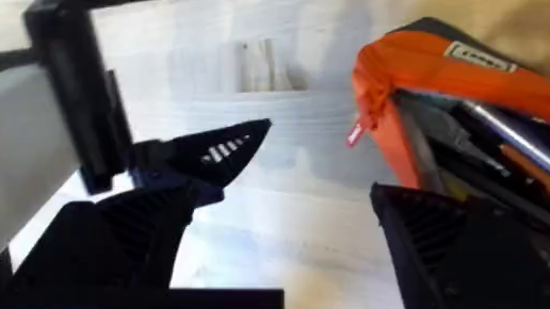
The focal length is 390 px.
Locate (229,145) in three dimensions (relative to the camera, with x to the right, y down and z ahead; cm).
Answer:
(-3.2, -0.6, 27.5)

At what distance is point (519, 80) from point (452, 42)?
48 millimetres

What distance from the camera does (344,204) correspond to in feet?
1.09

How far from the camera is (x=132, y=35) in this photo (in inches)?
16.94

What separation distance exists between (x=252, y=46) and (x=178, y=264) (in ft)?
0.91

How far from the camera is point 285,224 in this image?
371mm

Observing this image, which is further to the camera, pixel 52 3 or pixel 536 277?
pixel 52 3

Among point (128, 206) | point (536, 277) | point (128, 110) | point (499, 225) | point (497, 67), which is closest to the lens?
point (536, 277)

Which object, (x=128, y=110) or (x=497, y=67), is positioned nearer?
(x=497, y=67)

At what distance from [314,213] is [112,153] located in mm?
192

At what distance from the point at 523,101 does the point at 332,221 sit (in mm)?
188

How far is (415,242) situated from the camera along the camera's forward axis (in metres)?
0.13

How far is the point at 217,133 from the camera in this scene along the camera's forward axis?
0.888ft

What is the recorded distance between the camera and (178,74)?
40.5cm

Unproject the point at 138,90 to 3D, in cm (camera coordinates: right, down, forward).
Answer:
(-15.5, -7.3, 44.4)

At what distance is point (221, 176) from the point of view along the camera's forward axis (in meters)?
0.27

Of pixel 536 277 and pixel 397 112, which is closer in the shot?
pixel 536 277

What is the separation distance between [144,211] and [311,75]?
208mm

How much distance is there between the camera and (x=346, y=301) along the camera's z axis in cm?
35.1

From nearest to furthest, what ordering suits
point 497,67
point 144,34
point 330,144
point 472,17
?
1. point 497,67
2. point 472,17
3. point 330,144
4. point 144,34

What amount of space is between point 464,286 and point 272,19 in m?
0.28

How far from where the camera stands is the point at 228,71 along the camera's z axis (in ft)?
1.21

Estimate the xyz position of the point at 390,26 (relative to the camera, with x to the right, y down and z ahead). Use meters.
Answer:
(0.084, -0.093, 0.281)
